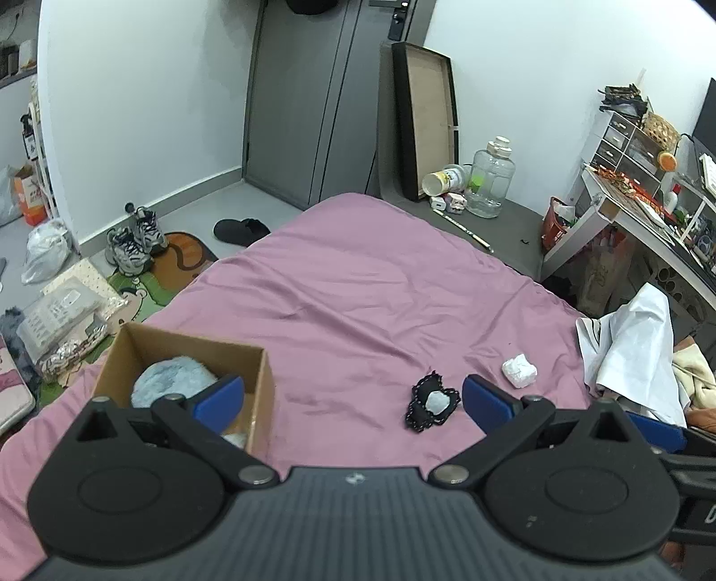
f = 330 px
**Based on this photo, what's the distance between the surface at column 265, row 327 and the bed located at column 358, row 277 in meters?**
roughly 0.166 m

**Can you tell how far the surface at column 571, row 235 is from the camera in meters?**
roughly 0.605 m

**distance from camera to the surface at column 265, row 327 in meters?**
roughly 0.411 m

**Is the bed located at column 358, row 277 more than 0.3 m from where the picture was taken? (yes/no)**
yes

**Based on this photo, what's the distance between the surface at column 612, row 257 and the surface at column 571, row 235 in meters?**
roughly 0.286 m

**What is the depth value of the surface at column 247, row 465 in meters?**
roughly 0.062 m

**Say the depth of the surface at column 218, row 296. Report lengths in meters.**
roughly 0.421 m

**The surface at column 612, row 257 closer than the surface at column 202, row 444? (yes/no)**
no

